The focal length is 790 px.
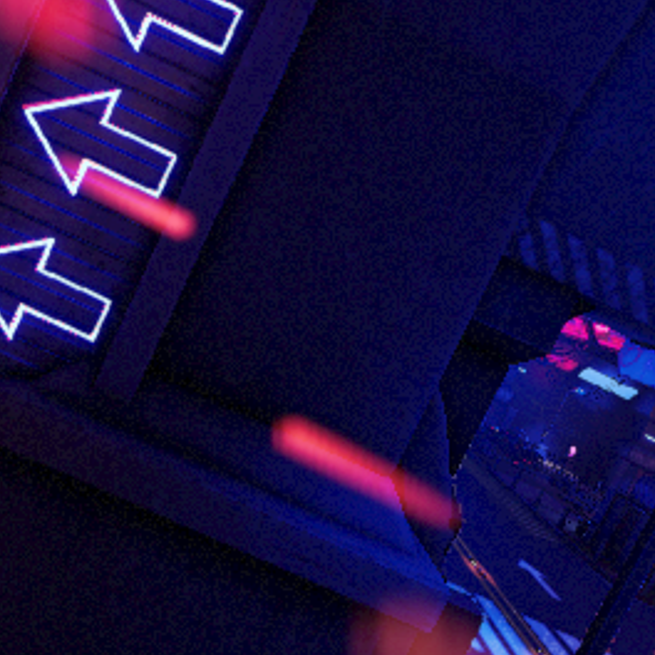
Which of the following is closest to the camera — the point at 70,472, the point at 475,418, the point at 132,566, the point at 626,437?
the point at 70,472

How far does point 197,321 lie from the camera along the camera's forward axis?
733cm

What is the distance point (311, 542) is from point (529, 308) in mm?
5502

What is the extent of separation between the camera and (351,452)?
7718 millimetres

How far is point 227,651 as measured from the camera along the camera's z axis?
290 inches

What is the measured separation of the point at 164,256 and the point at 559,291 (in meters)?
6.27

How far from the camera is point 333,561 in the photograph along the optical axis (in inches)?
279

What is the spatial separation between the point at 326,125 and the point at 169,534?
3.99 m

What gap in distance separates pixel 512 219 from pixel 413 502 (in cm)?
357

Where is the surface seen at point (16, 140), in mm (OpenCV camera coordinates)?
(-2823, -1689, 6822)

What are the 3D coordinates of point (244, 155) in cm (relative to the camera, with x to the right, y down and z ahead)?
(-76, -152, 692)

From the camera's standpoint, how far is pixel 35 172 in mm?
6883

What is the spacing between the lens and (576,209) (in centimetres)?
1017

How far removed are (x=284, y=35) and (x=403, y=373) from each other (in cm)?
326

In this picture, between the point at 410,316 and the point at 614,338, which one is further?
the point at 614,338

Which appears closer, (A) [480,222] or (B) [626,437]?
(A) [480,222]

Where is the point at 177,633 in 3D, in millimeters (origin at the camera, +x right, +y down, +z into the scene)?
(-1421, 2831, 7263)

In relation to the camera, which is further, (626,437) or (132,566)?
(626,437)

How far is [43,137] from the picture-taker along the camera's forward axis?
22.4 feet

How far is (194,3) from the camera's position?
690 cm

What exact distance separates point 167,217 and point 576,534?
1300 inches

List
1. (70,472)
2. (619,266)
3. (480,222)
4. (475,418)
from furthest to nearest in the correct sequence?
1. (475,418)
2. (619,266)
3. (480,222)
4. (70,472)

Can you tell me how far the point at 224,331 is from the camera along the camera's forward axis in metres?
7.38
